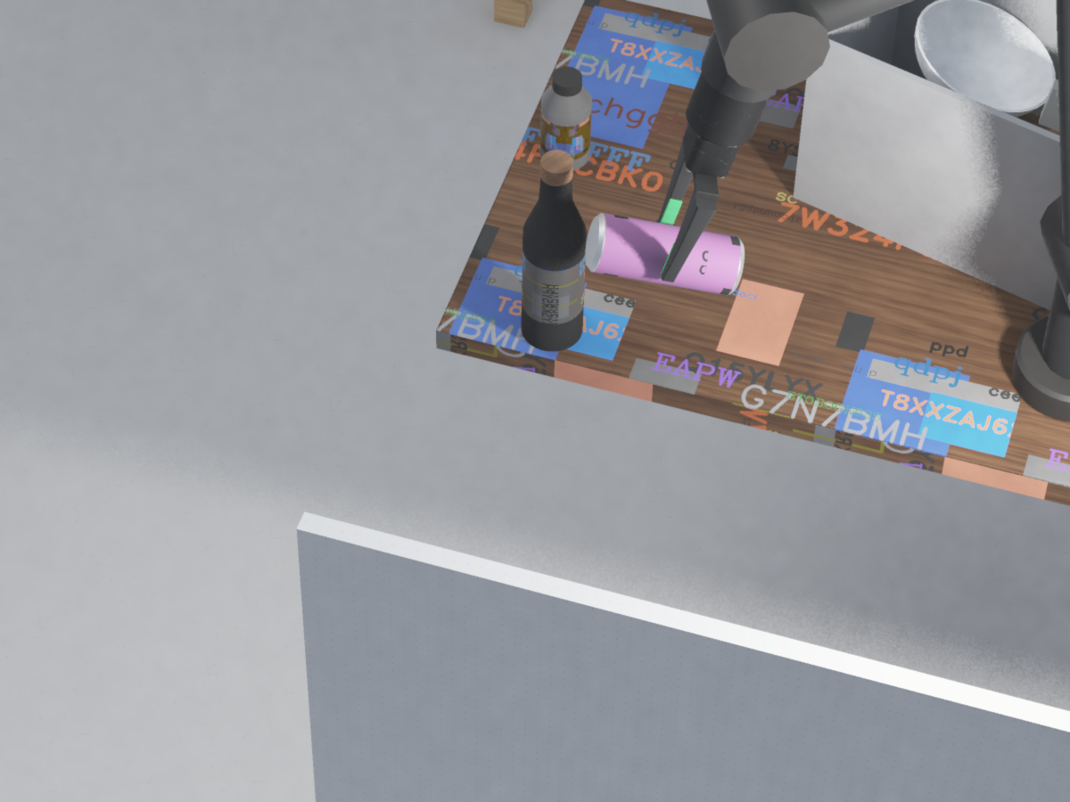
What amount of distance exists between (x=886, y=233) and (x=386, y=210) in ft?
4.38

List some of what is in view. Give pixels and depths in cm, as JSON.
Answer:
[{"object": "bowl", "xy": [983, 55], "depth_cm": 310.7}]

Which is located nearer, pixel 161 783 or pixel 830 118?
pixel 830 118

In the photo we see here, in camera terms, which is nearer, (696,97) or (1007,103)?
(696,97)

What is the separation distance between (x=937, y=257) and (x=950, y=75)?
182 millimetres

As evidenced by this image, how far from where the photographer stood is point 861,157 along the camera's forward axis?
10.113 ft

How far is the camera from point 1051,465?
295.7cm

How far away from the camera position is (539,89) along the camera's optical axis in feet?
14.78

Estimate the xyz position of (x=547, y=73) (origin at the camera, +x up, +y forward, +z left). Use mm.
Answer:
(472, 4527, -17)

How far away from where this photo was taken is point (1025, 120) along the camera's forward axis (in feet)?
10.03

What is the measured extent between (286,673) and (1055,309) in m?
1.27

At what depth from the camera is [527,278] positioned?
9.772ft

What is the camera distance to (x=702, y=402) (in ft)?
9.89

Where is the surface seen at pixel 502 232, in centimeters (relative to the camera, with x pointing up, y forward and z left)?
(16.9, 314.0, 3.2)

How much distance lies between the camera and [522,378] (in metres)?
4.15

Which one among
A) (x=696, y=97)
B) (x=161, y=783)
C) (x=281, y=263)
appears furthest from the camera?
(x=281, y=263)

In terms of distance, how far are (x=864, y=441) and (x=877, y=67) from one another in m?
0.36

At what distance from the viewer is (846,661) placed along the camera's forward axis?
2.68m
